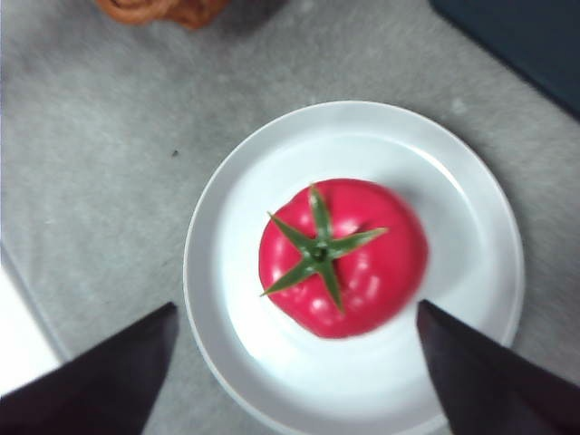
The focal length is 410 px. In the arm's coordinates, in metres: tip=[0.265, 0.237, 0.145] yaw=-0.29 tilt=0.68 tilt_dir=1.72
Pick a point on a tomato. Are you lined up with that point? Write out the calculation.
Tomato: pixel (342, 256)
Going straight down, the gripper lands at: (344, 315)
Offset right in the picture ≈ 0.001 m
Offset up in the picture ≈ 0.025 m
Picture right, in the arm's axes = (cos(yaw), sin(yaw)) = (cos(-0.29), sin(-0.29)) = (0.958, -0.286)
Picture up, in the arm's axes = (-sin(yaw), cos(yaw)) = (0.286, 0.958)
Move = offset right * picture right + offset up * picture up = 0.001 * (0.958, -0.286) + 0.025 * (0.286, 0.958) = (0.008, 0.024) m
New position = tip + move = (0.265, 0.237) + (0.008, 0.024) = (0.273, 0.261) m
Length of the move = sqrt(0.008^2 + 0.024^2) = 0.025 m
Lined up (within 0.02 m)? 0.025 >= 0.02, so no
